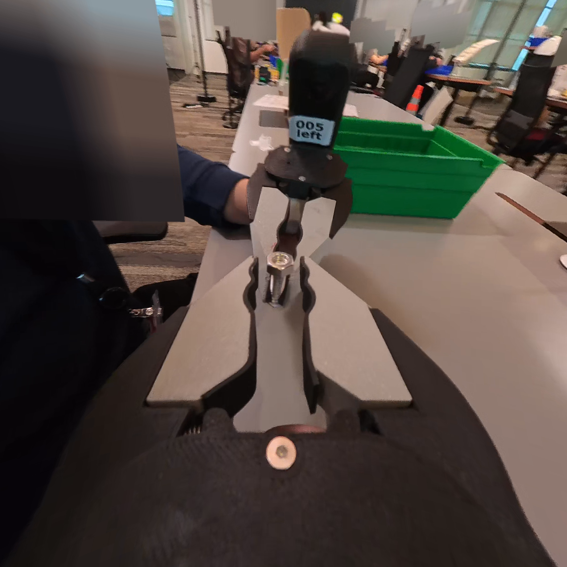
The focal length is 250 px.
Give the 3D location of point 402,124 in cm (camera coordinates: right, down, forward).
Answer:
(24.2, -32.4, 50.7)

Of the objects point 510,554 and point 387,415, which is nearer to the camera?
point 510,554

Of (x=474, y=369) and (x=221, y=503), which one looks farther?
(x=474, y=369)

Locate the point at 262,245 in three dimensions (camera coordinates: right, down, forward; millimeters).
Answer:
(-16, -28, 183)

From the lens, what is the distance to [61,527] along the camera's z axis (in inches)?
1.69

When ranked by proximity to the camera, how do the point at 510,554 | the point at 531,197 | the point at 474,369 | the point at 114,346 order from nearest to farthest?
the point at 510,554, the point at 474,369, the point at 114,346, the point at 531,197

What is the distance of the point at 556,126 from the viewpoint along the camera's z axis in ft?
6.730

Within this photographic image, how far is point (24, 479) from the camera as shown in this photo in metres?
0.214

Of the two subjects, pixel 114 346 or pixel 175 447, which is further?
pixel 114 346

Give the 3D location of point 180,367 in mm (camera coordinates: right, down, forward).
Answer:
(-30, 24, 71)

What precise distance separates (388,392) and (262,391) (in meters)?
0.156

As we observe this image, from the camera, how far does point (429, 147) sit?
52.8 centimetres

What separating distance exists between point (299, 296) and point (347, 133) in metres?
0.411

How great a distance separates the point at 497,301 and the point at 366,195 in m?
0.228

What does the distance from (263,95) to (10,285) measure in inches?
55.32

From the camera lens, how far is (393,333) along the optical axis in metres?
0.084

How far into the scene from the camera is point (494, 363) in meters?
0.241

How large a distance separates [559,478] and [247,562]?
0.860 feet

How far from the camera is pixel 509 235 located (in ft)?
1.383

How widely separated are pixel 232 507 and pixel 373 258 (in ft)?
1.109

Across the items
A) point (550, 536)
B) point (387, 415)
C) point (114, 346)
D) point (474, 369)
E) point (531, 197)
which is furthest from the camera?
point (531, 197)

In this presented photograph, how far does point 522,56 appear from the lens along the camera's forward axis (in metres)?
4.749

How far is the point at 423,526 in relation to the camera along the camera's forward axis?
0.041 meters
